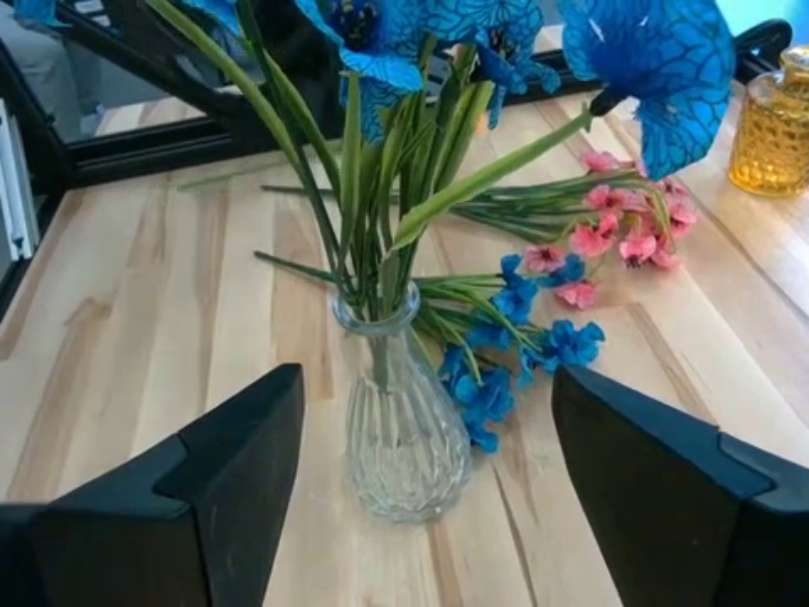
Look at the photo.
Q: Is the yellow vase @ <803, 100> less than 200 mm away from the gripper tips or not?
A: no
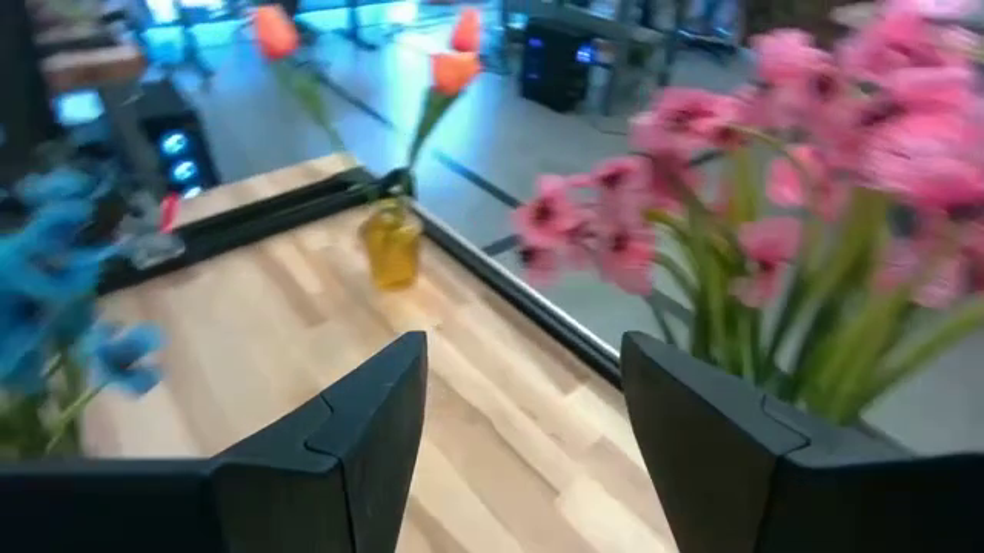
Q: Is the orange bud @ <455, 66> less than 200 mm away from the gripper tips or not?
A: no
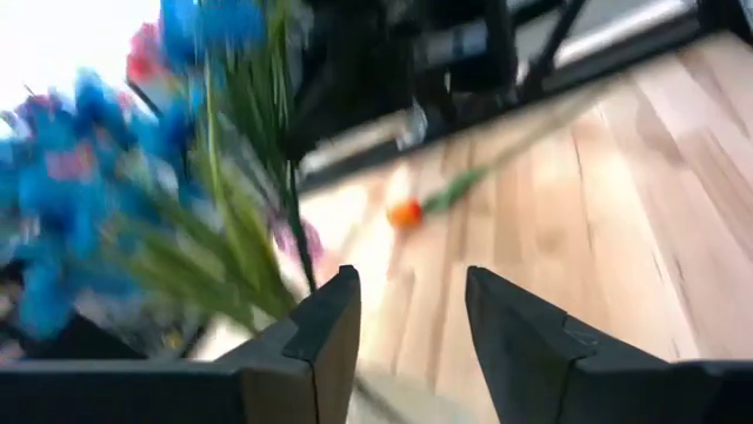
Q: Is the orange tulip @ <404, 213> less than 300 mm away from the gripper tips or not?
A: no
